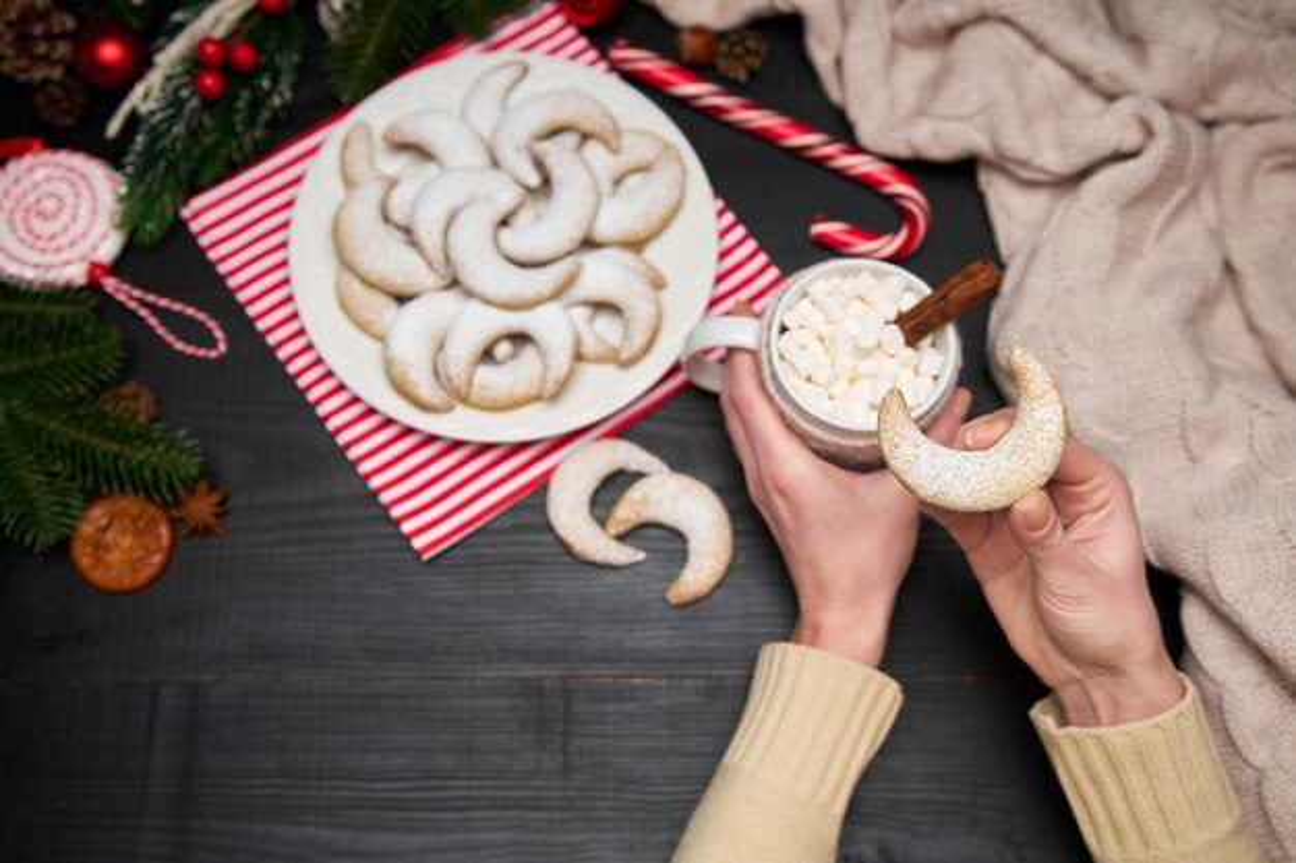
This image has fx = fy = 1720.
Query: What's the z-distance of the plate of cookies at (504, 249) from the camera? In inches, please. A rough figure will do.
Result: 36
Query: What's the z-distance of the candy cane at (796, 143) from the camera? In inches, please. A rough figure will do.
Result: 39
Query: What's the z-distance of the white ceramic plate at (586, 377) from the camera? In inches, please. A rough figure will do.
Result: 36
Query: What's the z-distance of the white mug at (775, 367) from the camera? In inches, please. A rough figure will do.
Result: 33
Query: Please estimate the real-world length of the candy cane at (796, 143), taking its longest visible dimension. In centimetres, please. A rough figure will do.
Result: 21
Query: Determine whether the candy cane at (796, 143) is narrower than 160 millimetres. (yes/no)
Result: yes
